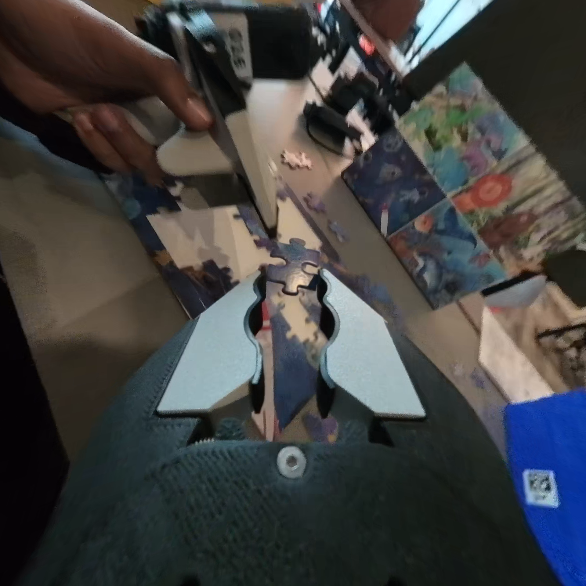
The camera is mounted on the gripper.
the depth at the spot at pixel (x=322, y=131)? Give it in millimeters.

Along the camera's viewing axis, the spot at pixel (x=322, y=131) is 495 millimeters out.

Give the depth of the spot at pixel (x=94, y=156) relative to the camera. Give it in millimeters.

The spot at pixel (x=94, y=156) appears at a camera distance of 168 millimeters.

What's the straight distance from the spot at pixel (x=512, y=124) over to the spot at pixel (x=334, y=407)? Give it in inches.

The spot at pixel (x=512, y=124) and the spot at pixel (x=334, y=407) sit about 18.9 inches from each other.

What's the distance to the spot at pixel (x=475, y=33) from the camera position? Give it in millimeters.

From the viewpoint of this photo, the spot at pixel (x=475, y=33) is 370 millimeters away.

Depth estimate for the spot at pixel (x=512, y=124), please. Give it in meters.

In this image, the depth of the spot at pixel (x=512, y=124) is roughly 0.342 meters.

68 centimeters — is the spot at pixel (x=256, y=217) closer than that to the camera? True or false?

True

